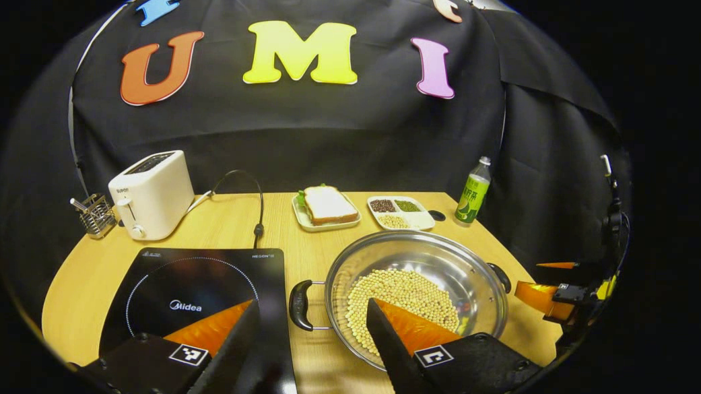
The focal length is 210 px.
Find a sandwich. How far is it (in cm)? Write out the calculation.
Position in the image: (327, 204)
Opposite edges: (304, 206), (349, 202)
Size in the image = √((349 - 304)² + (206 - 202)²) = 45 px
True size ≈ 10.8 cm
Depth = focal length · true size / size in the image = 210 · 10.8 / 45 = 50.4 cm
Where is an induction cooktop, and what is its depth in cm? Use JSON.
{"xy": [187, 284], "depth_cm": 23.9}
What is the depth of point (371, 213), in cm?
53.5
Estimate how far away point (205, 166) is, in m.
0.602
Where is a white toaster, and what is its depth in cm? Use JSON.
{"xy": [152, 192], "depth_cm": 32.4}
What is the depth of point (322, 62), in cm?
49.7
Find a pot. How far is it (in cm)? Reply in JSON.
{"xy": [476, 284], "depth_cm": 26.5}
